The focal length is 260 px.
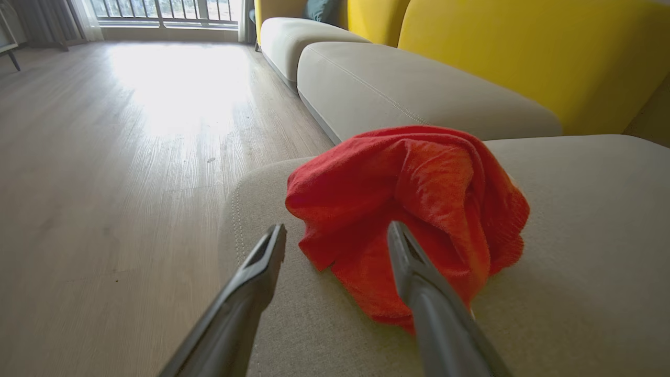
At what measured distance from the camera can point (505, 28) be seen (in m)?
0.897

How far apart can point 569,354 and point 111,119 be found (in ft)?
5.430

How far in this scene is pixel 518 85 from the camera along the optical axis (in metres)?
0.864

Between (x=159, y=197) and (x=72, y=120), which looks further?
(x=72, y=120)

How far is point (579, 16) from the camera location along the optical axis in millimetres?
696

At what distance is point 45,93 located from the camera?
4.533ft

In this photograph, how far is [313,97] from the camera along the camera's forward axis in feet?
3.941

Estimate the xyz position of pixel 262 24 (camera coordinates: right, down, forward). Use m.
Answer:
(-0.646, -1.475, 2.299)

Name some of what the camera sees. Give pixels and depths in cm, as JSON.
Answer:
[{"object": "seat", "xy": [576, 219], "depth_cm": 29.0}]

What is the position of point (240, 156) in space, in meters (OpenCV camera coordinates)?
(-0.375, -0.126, 1.031)

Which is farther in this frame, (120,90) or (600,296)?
(120,90)

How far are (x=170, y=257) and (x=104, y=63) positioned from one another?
7.197ft

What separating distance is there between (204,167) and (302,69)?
718 millimetres

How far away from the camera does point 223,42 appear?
2915 millimetres

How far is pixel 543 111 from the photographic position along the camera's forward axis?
27.20 inches

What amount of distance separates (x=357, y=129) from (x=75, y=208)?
2.902ft

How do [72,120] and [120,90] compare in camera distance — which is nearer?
[72,120]

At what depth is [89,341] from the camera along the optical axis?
47.0cm
